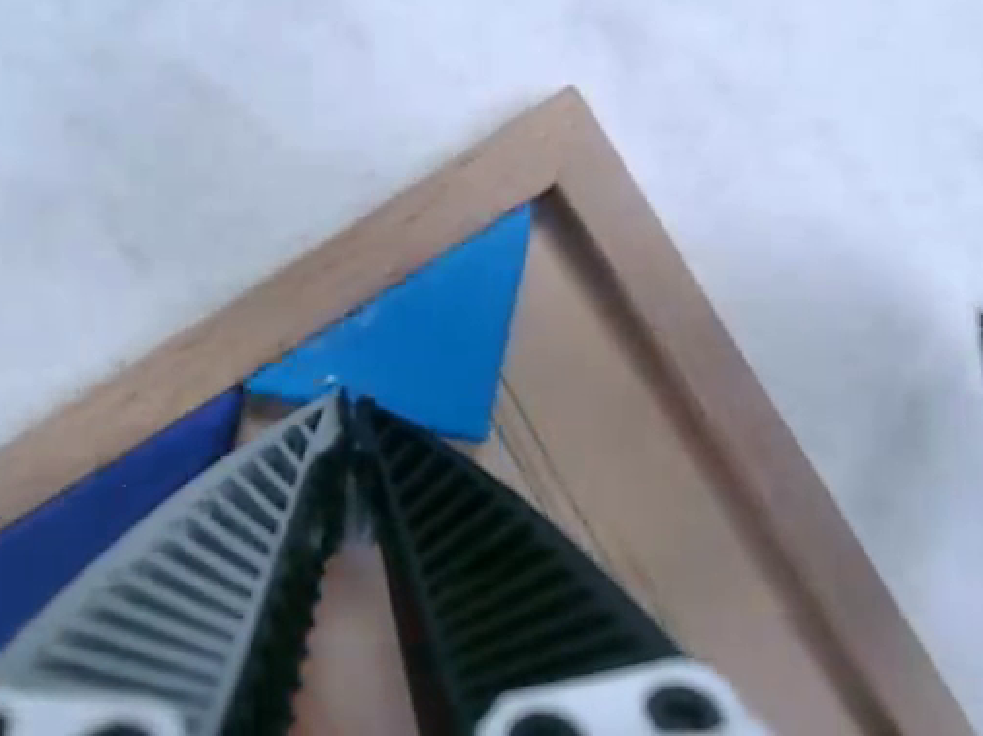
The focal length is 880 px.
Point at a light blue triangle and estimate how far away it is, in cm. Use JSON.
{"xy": [420, 348], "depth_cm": 12.8}
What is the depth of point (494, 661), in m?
0.08
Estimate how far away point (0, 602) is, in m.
0.12
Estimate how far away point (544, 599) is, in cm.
9.1
